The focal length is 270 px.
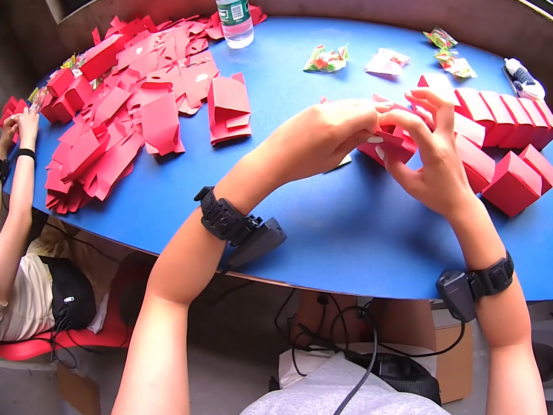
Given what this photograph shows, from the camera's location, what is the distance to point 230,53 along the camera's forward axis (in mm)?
496

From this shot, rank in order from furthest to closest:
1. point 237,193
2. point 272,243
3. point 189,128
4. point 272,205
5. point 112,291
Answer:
point 112,291 > point 189,128 > point 272,205 > point 272,243 > point 237,193

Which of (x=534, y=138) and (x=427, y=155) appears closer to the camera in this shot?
(x=427, y=155)

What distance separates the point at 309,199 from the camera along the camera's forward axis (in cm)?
34.8

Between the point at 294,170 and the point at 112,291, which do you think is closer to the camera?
the point at 294,170

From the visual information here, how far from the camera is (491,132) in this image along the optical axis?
27.5 cm

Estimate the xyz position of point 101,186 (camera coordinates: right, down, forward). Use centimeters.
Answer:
(-29.9, -3.1, 37.3)

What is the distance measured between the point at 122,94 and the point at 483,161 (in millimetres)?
638

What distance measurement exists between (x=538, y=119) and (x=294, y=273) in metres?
0.471

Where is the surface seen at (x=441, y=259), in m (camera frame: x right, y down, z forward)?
(0.206, 0.069, 0.283)

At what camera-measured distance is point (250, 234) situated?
0.283 metres

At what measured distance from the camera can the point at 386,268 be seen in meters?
0.295

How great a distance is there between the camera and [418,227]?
305mm

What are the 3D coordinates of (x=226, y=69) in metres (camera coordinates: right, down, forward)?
(-0.110, -0.268, 0.469)

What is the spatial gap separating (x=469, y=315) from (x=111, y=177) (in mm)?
554

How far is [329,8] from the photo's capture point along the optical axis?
19.75 inches

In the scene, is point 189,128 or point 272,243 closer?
point 272,243

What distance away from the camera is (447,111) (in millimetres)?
203

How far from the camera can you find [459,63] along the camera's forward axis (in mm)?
385

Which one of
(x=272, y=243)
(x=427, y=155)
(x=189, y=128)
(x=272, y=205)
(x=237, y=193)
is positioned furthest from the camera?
(x=189, y=128)

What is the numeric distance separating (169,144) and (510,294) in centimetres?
50.7

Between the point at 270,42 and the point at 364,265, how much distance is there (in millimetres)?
481

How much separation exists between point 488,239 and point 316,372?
14.51 inches
